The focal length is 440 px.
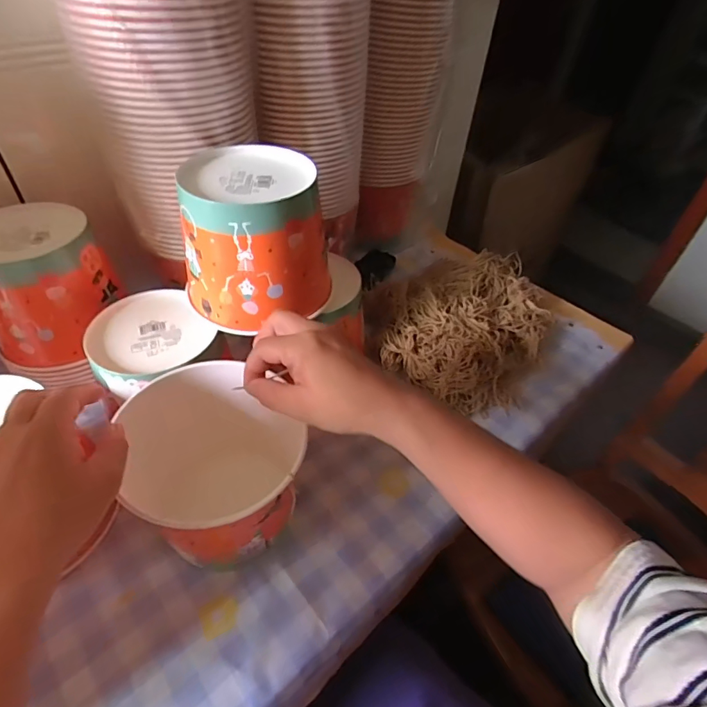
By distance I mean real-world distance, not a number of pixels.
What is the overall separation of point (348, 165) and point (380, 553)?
1.602 feet

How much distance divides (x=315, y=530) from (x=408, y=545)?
0.096 metres

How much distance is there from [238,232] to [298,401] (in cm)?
17.0

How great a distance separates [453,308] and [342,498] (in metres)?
0.308

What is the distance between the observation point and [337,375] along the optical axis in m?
0.312

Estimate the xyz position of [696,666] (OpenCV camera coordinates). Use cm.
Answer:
(18.4, 16.7, 24.2)

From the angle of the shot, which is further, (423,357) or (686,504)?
(686,504)

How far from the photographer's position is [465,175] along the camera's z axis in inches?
49.66

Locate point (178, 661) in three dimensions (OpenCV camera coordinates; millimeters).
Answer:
(-147, 257, 372)

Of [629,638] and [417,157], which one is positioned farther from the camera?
[417,157]

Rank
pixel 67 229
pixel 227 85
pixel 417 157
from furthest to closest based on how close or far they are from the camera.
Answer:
pixel 417 157
pixel 67 229
pixel 227 85

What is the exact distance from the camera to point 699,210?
1.538 metres

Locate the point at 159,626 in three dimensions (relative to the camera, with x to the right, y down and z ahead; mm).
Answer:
(-171, 240, 390)

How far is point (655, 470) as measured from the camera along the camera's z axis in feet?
2.795

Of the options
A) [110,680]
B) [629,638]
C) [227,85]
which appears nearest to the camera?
[629,638]

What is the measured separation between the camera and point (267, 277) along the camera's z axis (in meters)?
0.422

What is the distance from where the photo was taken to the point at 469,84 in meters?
1.006

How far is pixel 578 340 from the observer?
0.696 m

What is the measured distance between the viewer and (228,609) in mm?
402

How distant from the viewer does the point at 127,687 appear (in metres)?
0.358

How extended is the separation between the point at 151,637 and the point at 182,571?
0.185ft

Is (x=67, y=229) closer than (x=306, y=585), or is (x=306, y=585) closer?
(x=306, y=585)

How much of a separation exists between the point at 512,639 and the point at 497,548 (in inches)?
16.42
